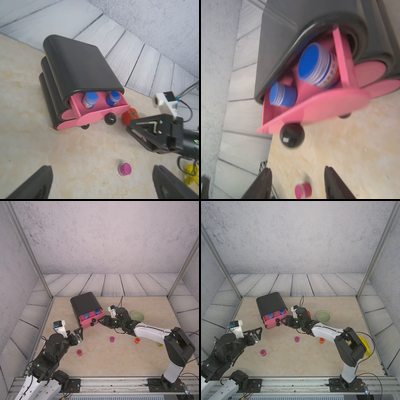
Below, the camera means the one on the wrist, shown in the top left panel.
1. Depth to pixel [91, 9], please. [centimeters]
Around 45.0cm.
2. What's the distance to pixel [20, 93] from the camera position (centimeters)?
Around 35.5cm.
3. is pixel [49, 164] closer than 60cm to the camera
Yes.
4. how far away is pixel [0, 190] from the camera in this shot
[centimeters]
Around 21.8cm.
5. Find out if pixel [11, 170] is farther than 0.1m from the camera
Yes.
